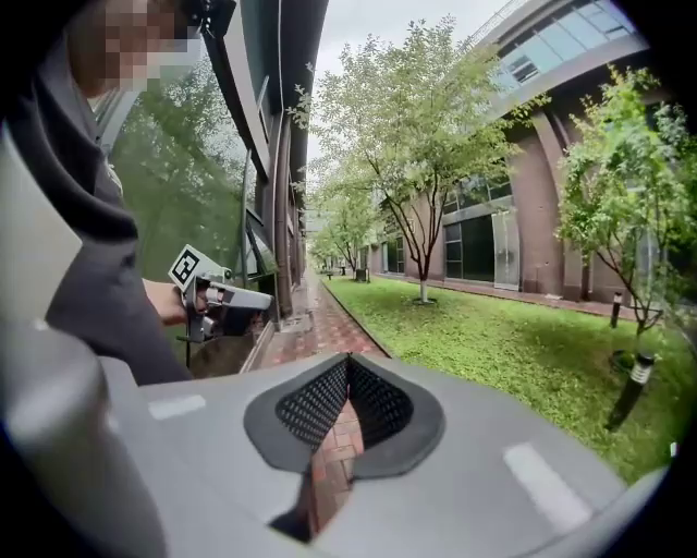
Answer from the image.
[request] Is it the spot at pixel (209,214) or the spot at pixel (279,255) that's farther from the camera?
[reply] The spot at pixel (279,255).
[request] Give the range difference of the spot at pixel (480,229) relative to the spot at pixel (214,213).
[reply] Around 4.11 m.
[request] Need depth of the spot at pixel (471,379) from the camera.
[reply] Around 1.14 m.
[request] For this image, determine the depth of the spot at pixel (279,181).
[reply] Around 2.84 m.
[request] How far apart are the spot at pixel (471,379) and the spot at pixel (279,181) in real space, point to point?
[reply] Around 4.13 m.
[request] How far does the camera sit from the spot at pixel (258,156)?
[reply] Around 1.72 m.
[request] how far the spot at pixel (214,213) from the spot at pixel (279,255)
[reply] Around 1.98 m.
